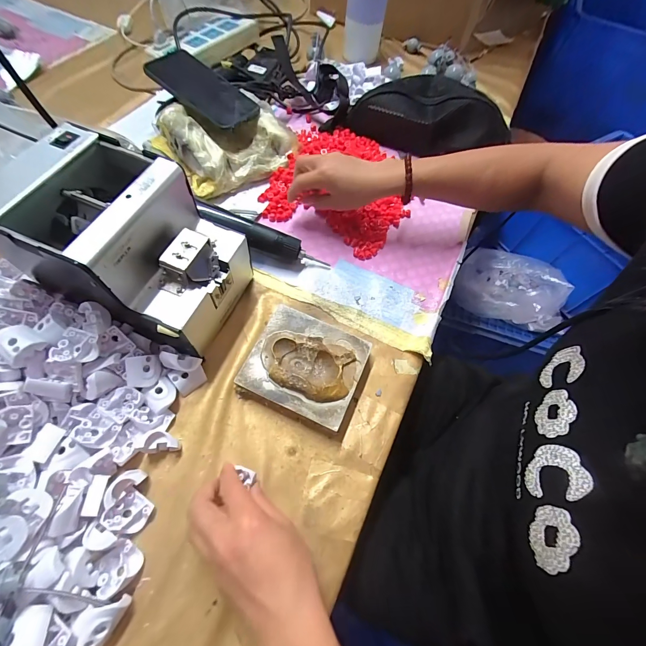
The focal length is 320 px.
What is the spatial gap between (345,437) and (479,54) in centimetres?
95.7

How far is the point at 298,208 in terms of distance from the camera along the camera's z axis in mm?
463

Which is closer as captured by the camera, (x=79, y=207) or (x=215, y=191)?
(x=79, y=207)

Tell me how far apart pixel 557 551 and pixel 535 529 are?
0.057ft

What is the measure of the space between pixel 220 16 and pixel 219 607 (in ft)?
3.600

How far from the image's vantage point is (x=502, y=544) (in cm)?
27.3

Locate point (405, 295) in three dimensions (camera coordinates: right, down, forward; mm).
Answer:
(107, -36, 411)

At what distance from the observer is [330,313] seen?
0.390m

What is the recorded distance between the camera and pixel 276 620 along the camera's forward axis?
0.672ft

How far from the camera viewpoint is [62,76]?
72.4 cm

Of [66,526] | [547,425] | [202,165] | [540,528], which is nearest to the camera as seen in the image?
[540,528]

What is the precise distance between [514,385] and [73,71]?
1084 mm

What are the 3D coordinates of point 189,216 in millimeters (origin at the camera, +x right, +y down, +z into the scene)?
(-144, -115, 344)

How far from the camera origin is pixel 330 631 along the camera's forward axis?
205 millimetres

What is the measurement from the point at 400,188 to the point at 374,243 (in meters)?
0.079

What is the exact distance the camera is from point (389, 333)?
0.386 metres

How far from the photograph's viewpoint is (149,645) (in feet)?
0.811

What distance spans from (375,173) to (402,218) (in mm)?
109

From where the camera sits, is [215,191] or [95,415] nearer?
[95,415]

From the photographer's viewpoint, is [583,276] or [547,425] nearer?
[547,425]

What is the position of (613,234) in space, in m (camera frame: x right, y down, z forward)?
(0.260, -0.080, 0.285)

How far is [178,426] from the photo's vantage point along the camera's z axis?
1.060 feet

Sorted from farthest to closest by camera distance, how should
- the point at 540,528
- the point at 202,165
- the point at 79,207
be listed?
the point at 202,165, the point at 79,207, the point at 540,528
